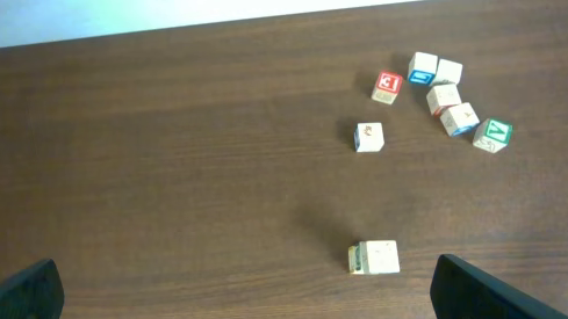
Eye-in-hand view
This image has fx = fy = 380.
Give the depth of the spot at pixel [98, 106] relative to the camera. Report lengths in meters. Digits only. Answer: 0.544
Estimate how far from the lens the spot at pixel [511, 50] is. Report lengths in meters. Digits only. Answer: 0.588
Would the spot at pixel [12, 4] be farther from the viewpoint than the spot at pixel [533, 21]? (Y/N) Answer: N
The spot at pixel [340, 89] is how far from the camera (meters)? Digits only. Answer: 0.560
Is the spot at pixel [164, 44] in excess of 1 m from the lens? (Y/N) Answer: N
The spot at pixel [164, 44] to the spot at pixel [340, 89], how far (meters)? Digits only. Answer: 0.287
